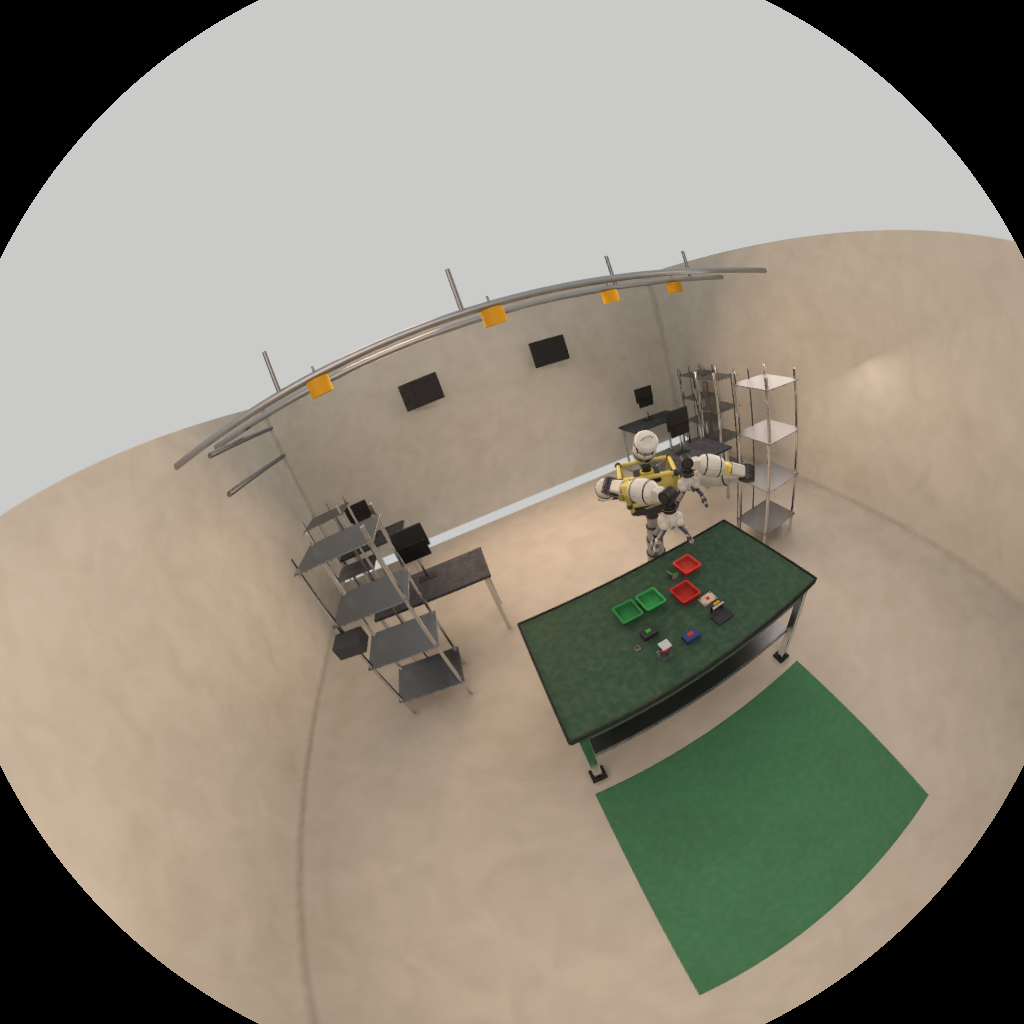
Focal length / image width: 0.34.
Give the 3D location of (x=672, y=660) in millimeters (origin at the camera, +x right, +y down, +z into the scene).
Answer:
(806, 745, 1490)

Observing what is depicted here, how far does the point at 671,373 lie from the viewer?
527.7 cm

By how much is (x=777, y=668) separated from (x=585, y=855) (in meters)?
1.788

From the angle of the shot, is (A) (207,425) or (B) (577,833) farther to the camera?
(A) (207,425)

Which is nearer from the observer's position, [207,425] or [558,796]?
[558,796]

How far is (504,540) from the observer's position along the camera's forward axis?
458.9cm

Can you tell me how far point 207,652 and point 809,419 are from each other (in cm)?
643.4

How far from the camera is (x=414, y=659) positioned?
303.3 cm

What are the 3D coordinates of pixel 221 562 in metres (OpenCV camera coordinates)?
(-2.653, 0.461, 2.337)

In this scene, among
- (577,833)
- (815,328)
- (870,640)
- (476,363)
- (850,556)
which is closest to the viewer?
(577,833)

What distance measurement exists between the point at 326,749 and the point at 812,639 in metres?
4.181

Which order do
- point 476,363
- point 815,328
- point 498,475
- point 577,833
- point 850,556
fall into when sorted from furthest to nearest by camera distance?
point 498,475 → point 476,363 → point 815,328 → point 850,556 → point 577,833

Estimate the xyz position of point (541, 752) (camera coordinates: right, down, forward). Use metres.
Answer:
(0.202, 1.646, 1.955)

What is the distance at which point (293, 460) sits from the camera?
4.330 m

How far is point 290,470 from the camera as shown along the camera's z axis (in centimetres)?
436.8

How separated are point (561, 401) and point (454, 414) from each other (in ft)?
5.358

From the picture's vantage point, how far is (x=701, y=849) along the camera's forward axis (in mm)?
1009

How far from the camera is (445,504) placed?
17.096 feet

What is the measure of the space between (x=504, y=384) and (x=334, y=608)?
400.2cm

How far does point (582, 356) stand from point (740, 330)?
241.0 centimetres

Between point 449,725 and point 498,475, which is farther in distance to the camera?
point 498,475

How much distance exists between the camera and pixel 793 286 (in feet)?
7.506

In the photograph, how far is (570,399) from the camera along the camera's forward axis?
16.608 ft
